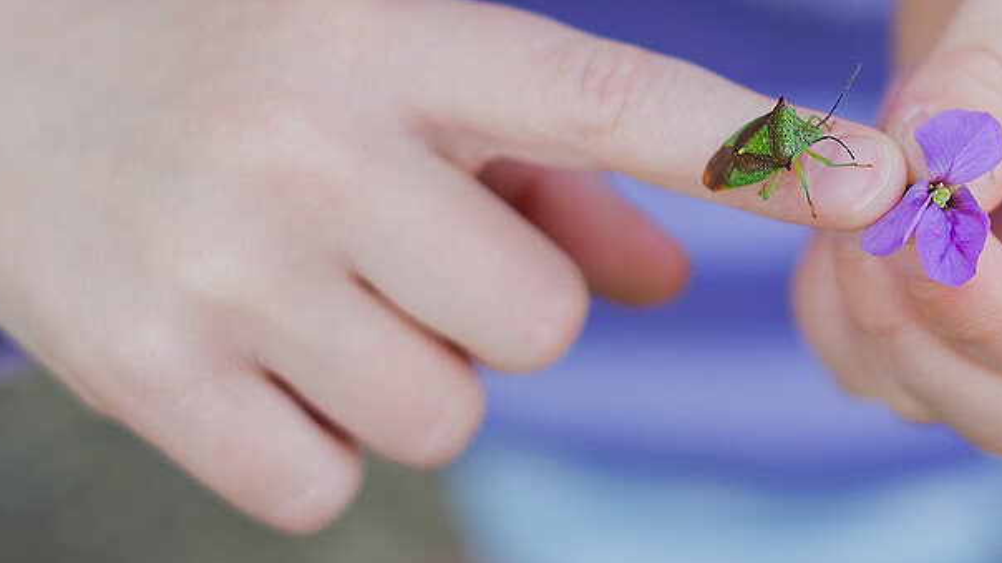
[request] What distance is the green shield bug from the camera at in inches? Number only.
[reply] 7.7
